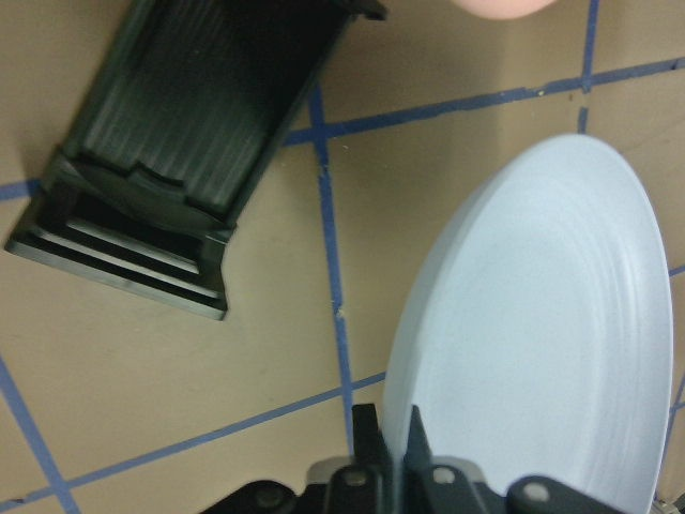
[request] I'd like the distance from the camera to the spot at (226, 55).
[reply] 12 in
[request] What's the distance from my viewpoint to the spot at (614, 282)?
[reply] 10 in
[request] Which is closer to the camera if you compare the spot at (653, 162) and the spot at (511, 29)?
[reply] The spot at (511, 29)
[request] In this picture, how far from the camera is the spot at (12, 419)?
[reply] 14 in
